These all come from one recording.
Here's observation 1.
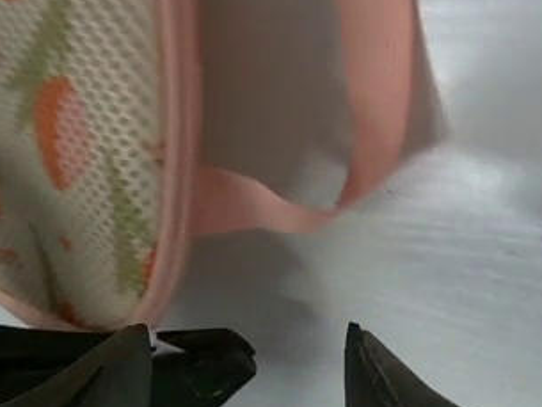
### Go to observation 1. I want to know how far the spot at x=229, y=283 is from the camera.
9.8 inches

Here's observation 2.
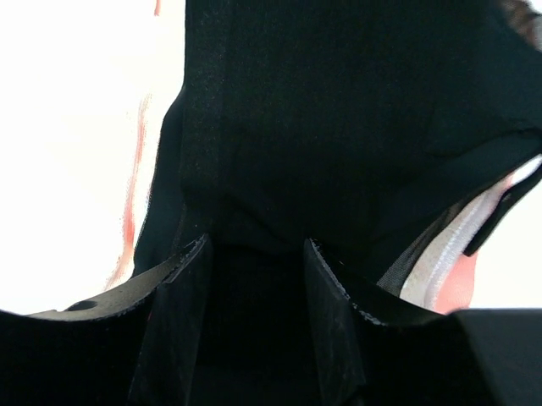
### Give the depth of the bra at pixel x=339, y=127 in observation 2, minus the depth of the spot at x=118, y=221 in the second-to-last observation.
-2.4 inches

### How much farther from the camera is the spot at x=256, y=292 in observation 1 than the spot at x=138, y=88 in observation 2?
3.8 inches

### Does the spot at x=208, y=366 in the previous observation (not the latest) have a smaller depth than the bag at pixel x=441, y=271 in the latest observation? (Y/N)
N

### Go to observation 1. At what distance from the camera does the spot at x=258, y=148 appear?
8.5 inches

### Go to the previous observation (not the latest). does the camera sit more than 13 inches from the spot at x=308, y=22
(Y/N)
N

